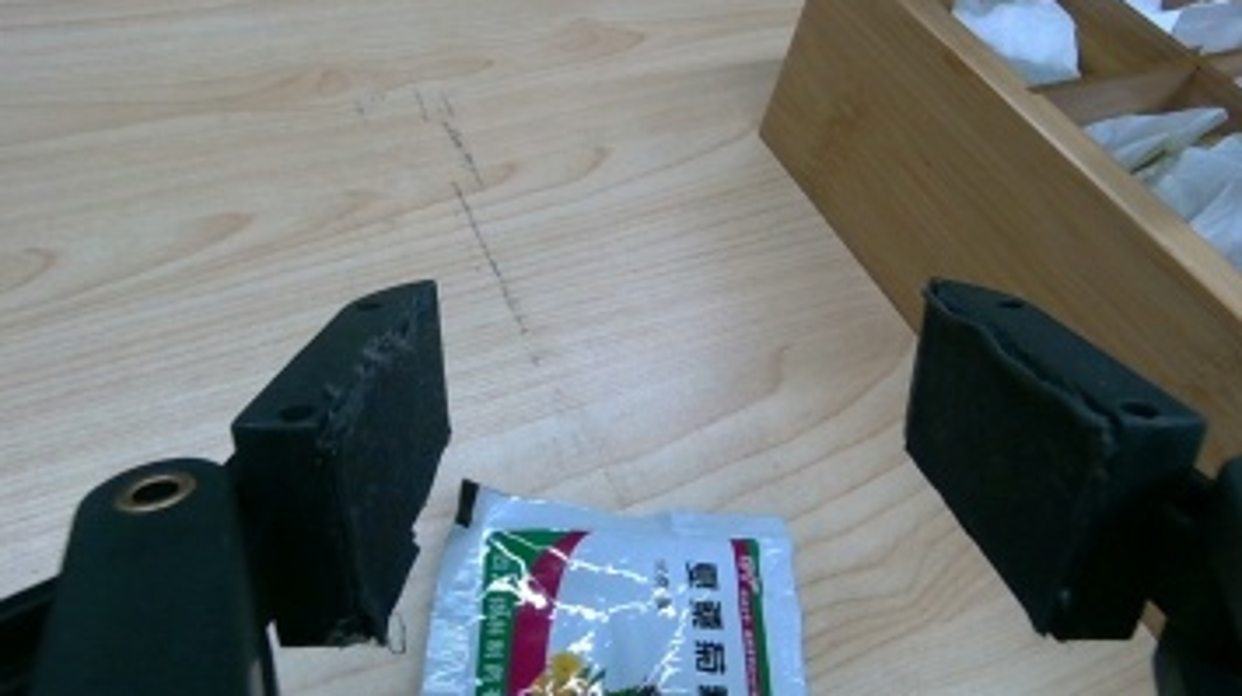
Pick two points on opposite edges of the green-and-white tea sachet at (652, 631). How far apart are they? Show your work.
Physical size: about 8.2 cm
Edge pixels: (428, 631), (799, 631)
Size in the image = 799 - 428 = 371 px
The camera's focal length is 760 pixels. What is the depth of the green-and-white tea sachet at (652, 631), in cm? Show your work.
Depth = focal length * physical size / size in the image = 760 * 8.2 / 371 = 16.8 cm
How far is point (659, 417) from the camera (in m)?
0.20
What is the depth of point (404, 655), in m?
0.16
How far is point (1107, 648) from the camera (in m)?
0.19
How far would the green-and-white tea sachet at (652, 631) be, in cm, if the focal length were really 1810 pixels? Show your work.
Depth = focal length * physical size / size in the image = 1810 * 8.2 / 371 = 40.0 cm
